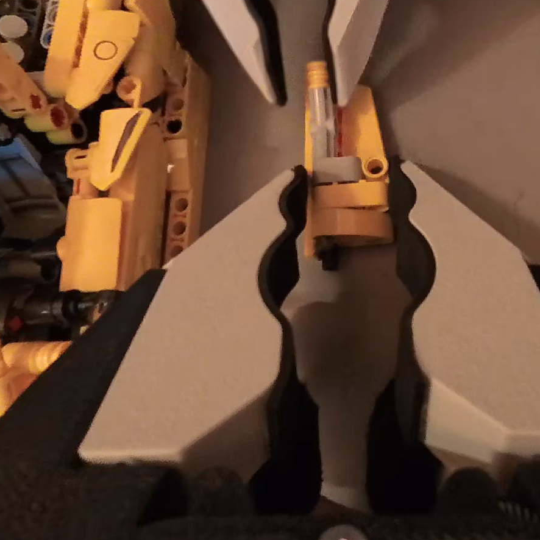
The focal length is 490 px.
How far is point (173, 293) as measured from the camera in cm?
9.3

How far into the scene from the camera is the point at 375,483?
0.14 m

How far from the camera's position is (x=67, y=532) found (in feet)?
0.21

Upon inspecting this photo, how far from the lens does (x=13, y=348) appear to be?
13.0cm

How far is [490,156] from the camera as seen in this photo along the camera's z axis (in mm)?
141

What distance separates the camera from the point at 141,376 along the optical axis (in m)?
0.08

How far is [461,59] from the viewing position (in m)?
0.15
